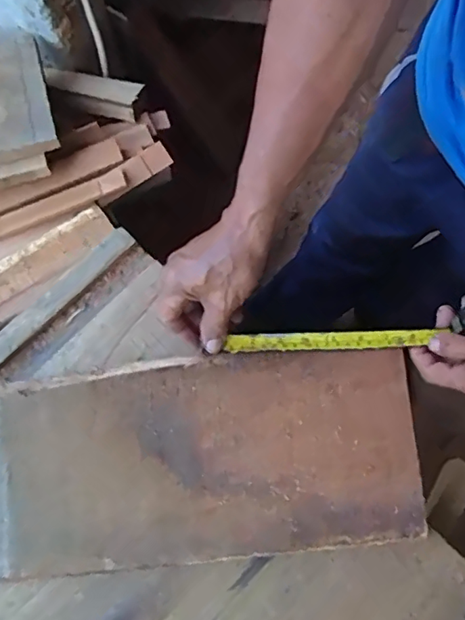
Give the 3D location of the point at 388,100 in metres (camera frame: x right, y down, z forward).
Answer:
(0.173, -0.233, 0.565)

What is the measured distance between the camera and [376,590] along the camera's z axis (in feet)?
1.52

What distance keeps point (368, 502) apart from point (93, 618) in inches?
10.21

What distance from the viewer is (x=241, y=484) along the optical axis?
0.46 meters

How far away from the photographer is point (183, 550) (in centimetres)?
44.8

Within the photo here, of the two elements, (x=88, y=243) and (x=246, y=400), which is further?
(x=88, y=243)

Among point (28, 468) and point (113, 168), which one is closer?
point (28, 468)

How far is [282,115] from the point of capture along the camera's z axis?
1.222ft

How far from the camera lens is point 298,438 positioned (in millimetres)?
467

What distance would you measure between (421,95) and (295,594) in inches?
19.49

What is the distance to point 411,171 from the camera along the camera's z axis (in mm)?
589

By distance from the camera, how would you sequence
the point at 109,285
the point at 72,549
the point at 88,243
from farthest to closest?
the point at 88,243, the point at 109,285, the point at 72,549

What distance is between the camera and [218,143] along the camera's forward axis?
4.679 ft

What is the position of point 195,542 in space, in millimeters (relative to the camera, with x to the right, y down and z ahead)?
(-31, 199, 449)

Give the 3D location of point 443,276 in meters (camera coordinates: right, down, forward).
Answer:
(0.371, -0.059, 0.892)

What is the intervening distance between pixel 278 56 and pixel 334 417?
0.998 feet

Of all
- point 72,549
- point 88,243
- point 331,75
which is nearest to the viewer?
point 331,75

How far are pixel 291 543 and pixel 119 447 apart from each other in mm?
174

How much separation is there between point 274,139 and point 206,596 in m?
0.39

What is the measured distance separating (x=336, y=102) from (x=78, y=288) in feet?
1.01

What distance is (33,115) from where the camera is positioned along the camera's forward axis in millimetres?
694

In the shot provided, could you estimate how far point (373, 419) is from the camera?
0.47 m

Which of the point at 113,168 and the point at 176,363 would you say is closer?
the point at 176,363
